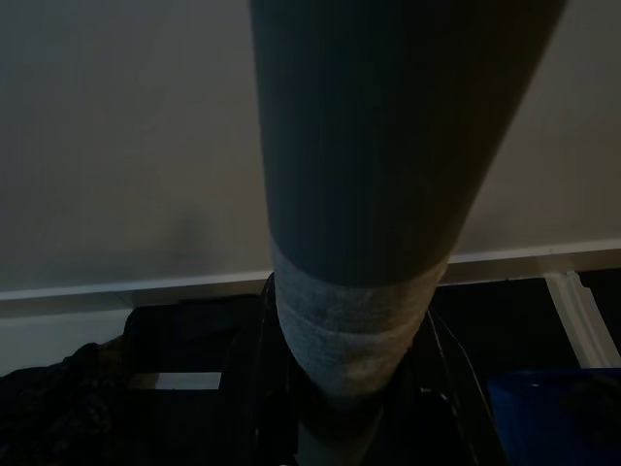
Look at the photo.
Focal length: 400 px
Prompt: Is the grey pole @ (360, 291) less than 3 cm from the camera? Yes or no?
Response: no

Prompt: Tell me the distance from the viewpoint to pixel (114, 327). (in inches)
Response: ~31.6 in

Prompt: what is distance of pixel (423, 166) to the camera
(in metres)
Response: ~0.046 m

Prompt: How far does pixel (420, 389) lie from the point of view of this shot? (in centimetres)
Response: ~6.2 cm

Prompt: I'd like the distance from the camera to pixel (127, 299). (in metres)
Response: ~0.792 m

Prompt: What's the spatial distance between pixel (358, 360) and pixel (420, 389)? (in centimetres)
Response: ~1.1 cm

